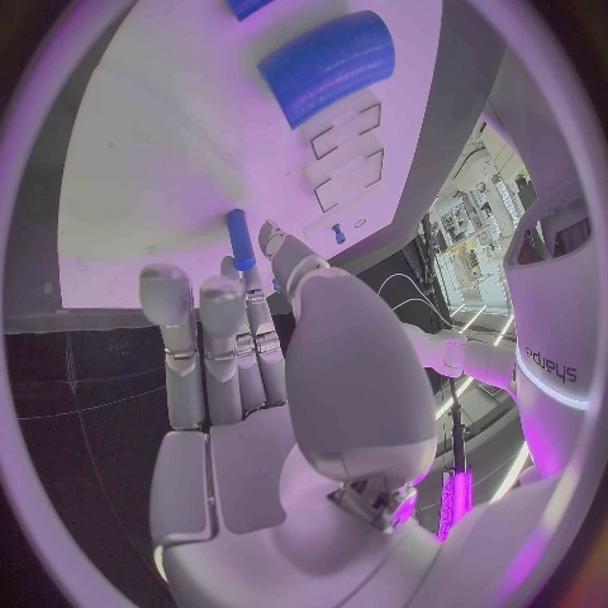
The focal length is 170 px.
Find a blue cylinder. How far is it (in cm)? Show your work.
Location: (243, 253)
Edges: (235, 209), (246, 269)
Apparent size = sqrt((246 - 235)^2 + (269 - 209)^2) = 61 px
True size: about 4.5 cm
Depth = focal length * true size / apparent size = 170 * 4.5 / 61 = 12.5 cm
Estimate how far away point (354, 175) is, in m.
0.131
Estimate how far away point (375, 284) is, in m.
0.698
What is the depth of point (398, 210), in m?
0.285
